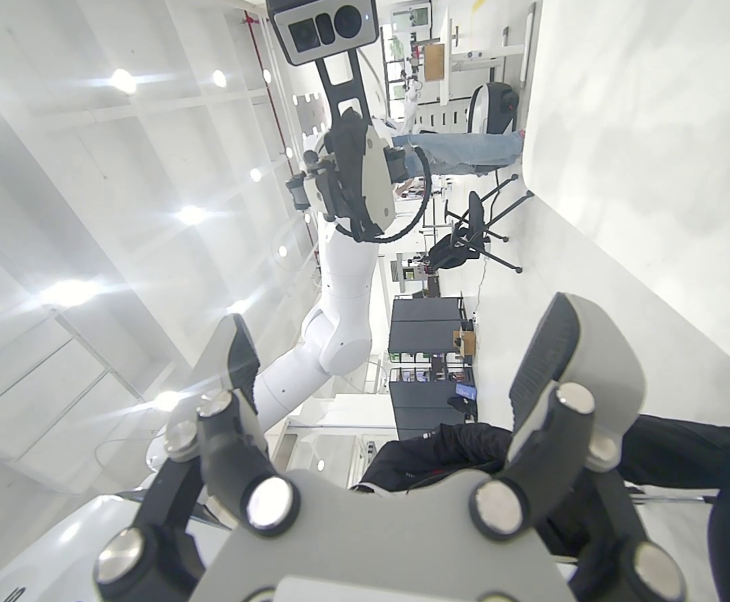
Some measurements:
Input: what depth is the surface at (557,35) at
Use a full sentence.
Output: The depth of the surface at (557,35) is 0.30 metres.
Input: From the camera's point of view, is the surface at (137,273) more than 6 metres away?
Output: no
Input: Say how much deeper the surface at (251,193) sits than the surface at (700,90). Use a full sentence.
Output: How much farther the surface at (251,193) is than the surface at (700,90) from the camera: 5.38 metres.
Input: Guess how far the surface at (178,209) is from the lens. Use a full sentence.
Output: The depth at the surface at (178,209) is 4.36 metres.
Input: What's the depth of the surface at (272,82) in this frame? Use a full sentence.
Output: The depth at the surface at (272,82) is 6.03 metres.
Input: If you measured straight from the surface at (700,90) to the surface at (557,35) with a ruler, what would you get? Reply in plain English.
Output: Straight-line distance, the surface at (700,90) to the surface at (557,35): 0.23 metres.
